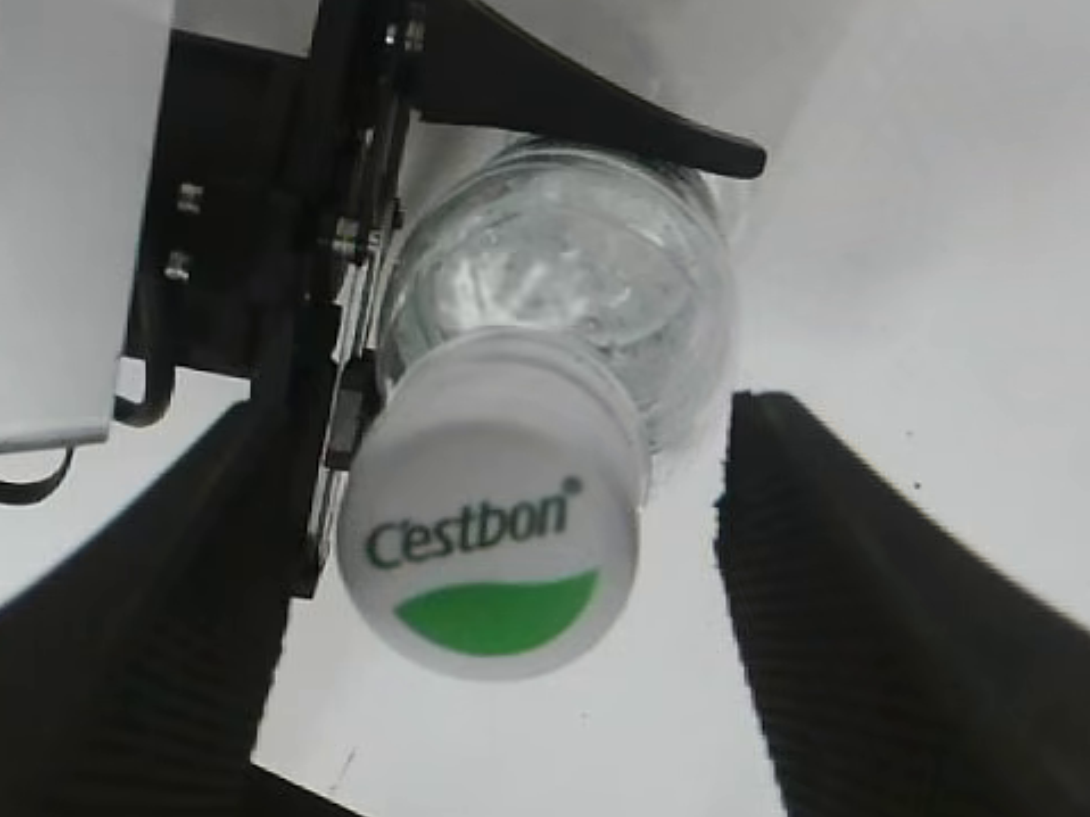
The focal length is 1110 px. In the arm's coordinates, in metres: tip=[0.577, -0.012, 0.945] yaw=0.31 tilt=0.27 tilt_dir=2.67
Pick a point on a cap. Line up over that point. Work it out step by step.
Cap: pixel (490, 524)
Spot straight below the gripper: (510, 481)
Offset right in the image ≈ -0.002 m
Offset up in the image ≈ -0.002 m
Image right, in the arm's axes = (cos(yaw), sin(yaw)) = (cos(0.31), sin(0.31)) = (0.952, 0.305)
Image up, in the arm's axes = (-sin(yaw), cos(yaw)) = (-0.305, 0.952)
Move = offset right * image right + offset up * image up = -0.002 * (0.952, 0.305) + (-0.002) * (-0.305, 0.952) = (-0.001, -0.003) m
New position = tip + move = (0.577, -0.012) + (-0.001, -0.003) = (0.576, -0.015) m
Length of the move = sqrt((-0.001)^2 + (-0.003)^2) = 0.003 m
Lined up before the move (within 0.02 m)? 0.003 < 0.02, so yes
